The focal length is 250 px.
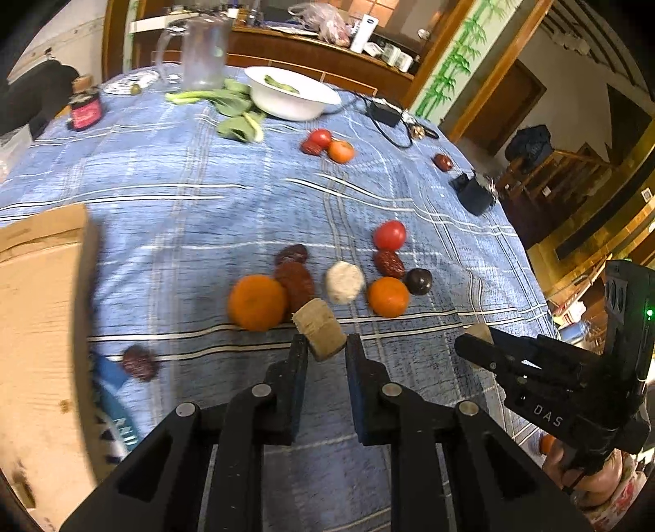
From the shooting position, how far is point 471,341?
0.157 meters

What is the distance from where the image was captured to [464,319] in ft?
0.765

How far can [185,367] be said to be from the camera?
0.441 ft

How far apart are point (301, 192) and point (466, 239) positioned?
23.4 centimetres

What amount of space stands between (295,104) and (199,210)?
218 mm

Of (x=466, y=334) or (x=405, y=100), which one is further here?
(x=405, y=100)

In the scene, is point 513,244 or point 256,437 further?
point 513,244

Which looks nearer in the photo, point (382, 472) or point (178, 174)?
point (382, 472)

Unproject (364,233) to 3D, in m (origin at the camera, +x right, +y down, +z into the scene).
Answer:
(0.039, -0.043, 0.251)

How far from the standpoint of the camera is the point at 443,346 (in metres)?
0.209

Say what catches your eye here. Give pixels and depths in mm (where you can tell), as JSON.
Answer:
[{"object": "dark red date", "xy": [295, 282], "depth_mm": 168}, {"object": "tan cork-like chunk", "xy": [319, 327], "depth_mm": 114}, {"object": "red tomato", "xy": [389, 235], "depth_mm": 227}, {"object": "cardboard box", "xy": [37, 319]}, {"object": "table", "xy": [204, 196]}, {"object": "dark plum", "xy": [418, 282], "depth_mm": 220}]

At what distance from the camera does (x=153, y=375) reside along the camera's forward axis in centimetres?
12.1

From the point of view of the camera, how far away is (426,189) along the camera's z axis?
348 millimetres

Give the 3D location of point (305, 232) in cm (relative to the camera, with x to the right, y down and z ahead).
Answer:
(-1.9, -3.8, 22.0)

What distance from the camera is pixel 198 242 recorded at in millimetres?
180

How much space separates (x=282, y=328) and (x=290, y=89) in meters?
0.347

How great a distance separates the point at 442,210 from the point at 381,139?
0.539 ft

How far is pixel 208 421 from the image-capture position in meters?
0.063
